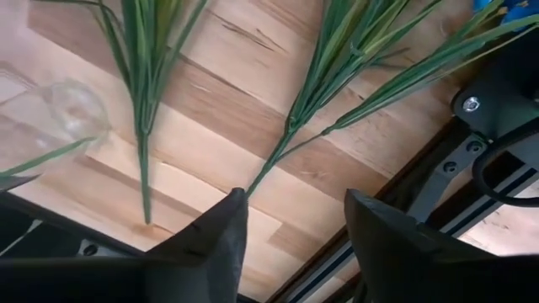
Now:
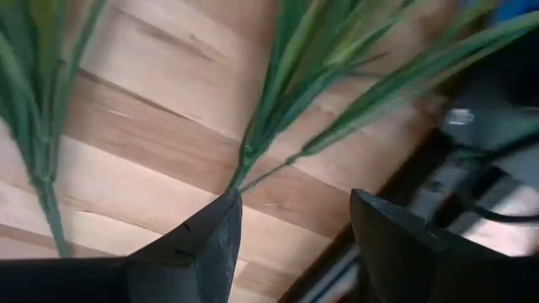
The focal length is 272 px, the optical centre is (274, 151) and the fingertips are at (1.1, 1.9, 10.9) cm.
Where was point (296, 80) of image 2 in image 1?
[335, 66]
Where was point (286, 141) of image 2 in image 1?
[324, 118]
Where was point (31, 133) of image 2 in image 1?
[143, 96]
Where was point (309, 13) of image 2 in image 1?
[349, 14]
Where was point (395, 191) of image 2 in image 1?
[414, 170]
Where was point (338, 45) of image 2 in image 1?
[370, 40]
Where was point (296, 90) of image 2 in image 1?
[334, 74]
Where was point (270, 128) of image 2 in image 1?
[312, 105]
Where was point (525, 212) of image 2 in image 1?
out of view
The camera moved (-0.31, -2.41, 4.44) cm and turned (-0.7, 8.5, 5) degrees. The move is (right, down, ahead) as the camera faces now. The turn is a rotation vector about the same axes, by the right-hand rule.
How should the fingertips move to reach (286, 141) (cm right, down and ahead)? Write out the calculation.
In image 1: (324, 118)
Lens distortion: small
Without the rotation = (324, 118) rotated by (0.7, -8.5, -5) degrees = (280, 113)
Parallax in y = 113 − 141 = -28 px
Pixels from centre = 113 − 151 = -38 px
Depth = (focal length × move down − pixels from centre × move ahead) ÷ parallax = (272 × (-2.41) − (-38) × 4.44) ÷ (-28) = (-655.52 − (-168.72)) ÷ (-28) = -486.8 ÷ (-28) = 17.4 cm
Right of the camera = (x − centre x) × depth ÷ focal length = (286 − 274) × 17.4 ÷ 272 = 0.8 cm
Down from the camera = (y − centre y) × depth ÷ focal length = (141 − 151) × 17.4 ÷ 272 = -0.6 cm
From the fingertips = (right, down, depth) − fingertips = (0.8, -0.6, 17.4) − (1.1, 1.9, 10.9) = (-0.3, -2.5, 6.5) cm
If I closed now, would that point be between the fingertips? no
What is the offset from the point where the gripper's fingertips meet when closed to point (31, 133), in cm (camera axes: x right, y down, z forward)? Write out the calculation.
In image 1: (143, 96)
Lens distortion: small
Without the rotation = (143, 96) rotated by (0.7, -8.5, -5) degrees = (84, 102)
Parallax in x = 84 − 31 = 53 px
Pixels from centre = 84 − 274 = -190 px
Depth = (focal length × move right − pixels from centre × move ahead) ÷ parallax = (272 × (-0.31) − (-190) × 4.44) ÷ 53 = (-84.32 − (-843.6)) ÷ 53 = 759.28 ÷ 53 = 14.3 cm
Right of the camera ≈ -13.0 cm
Down from the camera ≈ -0.9 cm
From the fingertips = (right, down, depth) − fingertips = (-13.0, -0.9, 14.3) − (1.1, 1.9, 10.9) = (-14.1, -2.8, 3.4) cm
If I closed now, would that point be between the fingertips? no
